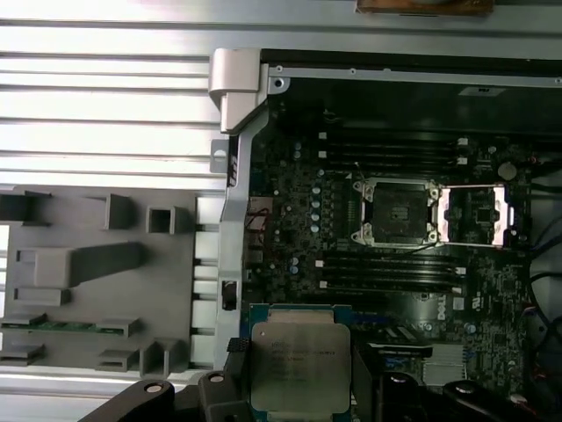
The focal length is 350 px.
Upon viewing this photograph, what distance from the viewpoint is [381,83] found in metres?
0.239

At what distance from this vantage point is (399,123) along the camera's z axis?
0.355 meters

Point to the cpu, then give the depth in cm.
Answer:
(298, 362), 14.9 cm

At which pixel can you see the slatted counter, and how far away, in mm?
(104, 105), 413 mm

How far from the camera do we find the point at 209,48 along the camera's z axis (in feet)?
1.350

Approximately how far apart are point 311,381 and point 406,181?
282 millimetres

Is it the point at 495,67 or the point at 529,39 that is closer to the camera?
the point at 495,67

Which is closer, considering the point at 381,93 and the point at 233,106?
the point at 233,106

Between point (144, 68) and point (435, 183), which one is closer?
point (435, 183)

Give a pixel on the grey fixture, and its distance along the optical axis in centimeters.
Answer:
[97,291], 39.9 centimeters

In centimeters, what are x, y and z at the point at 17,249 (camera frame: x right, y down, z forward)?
(-29.7, 3.9, 39.1)

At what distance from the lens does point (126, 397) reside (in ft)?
0.314

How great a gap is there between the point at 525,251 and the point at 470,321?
3.78 inches

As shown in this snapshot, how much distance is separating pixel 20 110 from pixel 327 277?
1.357ft

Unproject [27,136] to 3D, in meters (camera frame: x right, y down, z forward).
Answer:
(-0.303, -0.094, 0.415)

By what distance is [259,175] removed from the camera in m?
0.380

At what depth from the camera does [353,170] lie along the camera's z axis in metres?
0.380

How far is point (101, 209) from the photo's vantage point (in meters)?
0.402

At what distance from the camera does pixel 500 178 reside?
376 millimetres

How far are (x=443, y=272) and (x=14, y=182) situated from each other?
50.6 cm
